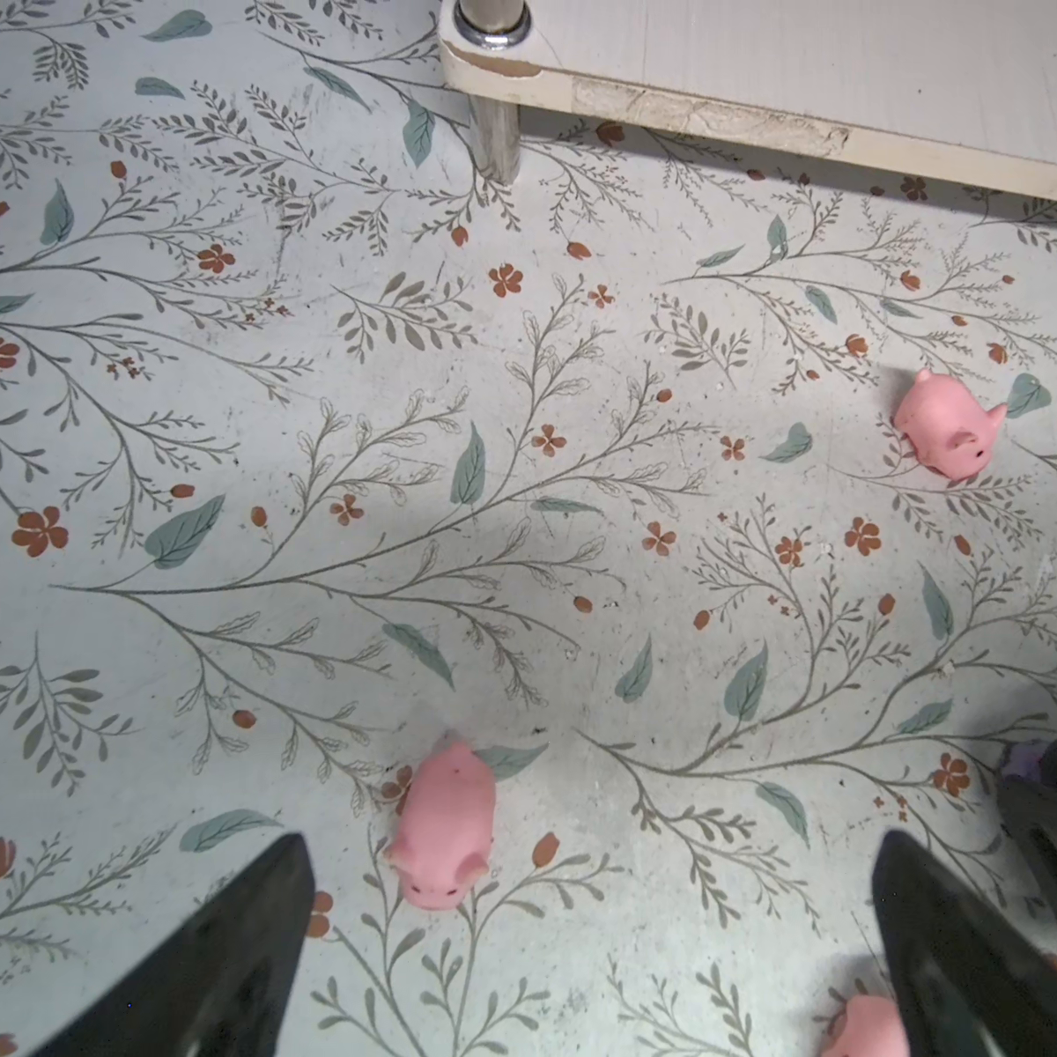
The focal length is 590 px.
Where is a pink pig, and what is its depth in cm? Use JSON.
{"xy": [441, 846], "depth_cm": 18.7}
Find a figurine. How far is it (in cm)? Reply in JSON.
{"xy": [869, 1022], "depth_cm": 19.6}
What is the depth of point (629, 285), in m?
0.287
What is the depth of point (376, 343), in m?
0.262
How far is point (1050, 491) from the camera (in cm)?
28.4
